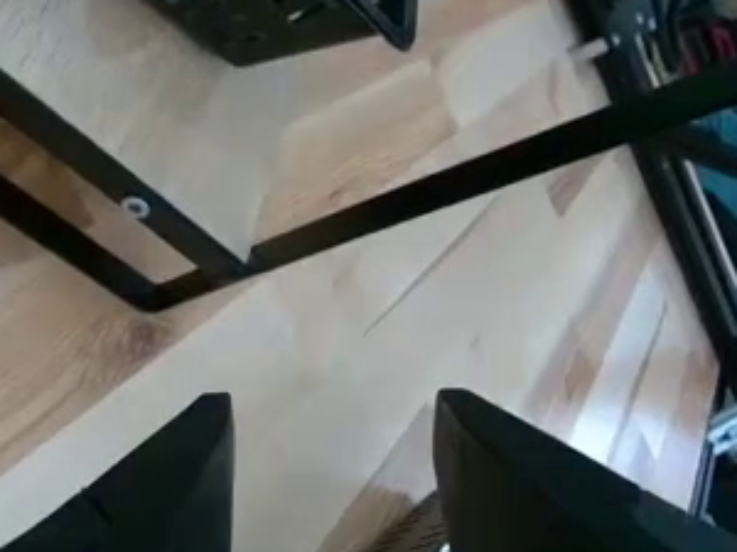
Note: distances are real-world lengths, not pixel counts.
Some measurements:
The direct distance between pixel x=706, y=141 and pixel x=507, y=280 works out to 34.5 cm.
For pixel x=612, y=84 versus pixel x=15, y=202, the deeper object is pixel x=612, y=84.
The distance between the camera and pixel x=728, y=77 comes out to 14.7 cm.
